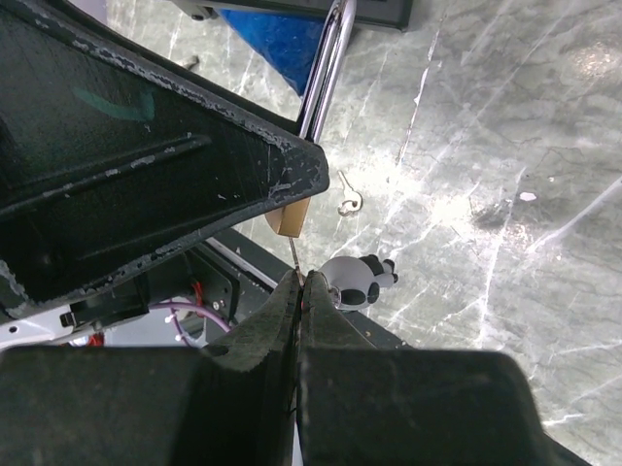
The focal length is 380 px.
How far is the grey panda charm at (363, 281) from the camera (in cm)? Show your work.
True size ≈ 2.2 cm
Opposite edges: (352, 257), (373, 302)
Size in pixels = √((373 − 352)² + (302 − 257)²) = 50 px
Depth = focal length × true size ÷ size in pixels = 380 × 2.2 ÷ 50 = 16.7 cm
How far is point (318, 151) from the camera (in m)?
0.11
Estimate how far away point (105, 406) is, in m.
0.03
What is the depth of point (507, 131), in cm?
21.9
